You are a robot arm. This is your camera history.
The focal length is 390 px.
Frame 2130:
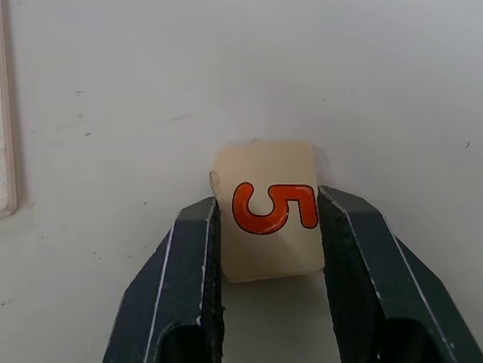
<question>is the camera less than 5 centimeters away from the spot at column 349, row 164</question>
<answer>No</answer>
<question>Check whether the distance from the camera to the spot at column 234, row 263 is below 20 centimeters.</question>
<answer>Yes</answer>
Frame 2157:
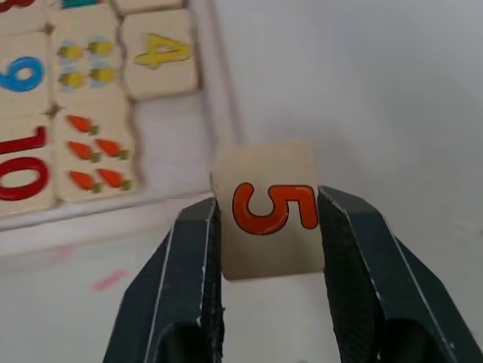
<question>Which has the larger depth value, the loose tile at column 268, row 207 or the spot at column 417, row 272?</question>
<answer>The loose tile at column 268, row 207</answer>
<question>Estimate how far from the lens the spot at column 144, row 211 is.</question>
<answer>13 centimeters</answer>
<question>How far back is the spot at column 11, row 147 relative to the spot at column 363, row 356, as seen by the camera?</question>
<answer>7 centimeters</answer>
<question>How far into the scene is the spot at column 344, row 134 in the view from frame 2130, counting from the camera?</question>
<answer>11 centimeters</answer>
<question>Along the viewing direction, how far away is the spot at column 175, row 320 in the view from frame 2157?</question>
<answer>6 centimeters</answer>
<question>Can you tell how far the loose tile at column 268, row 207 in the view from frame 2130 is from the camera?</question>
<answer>10 centimeters</answer>
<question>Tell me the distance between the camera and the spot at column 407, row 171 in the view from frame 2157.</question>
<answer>14 centimeters</answer>
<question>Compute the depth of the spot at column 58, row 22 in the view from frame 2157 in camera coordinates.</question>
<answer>15 centimeters</answer>
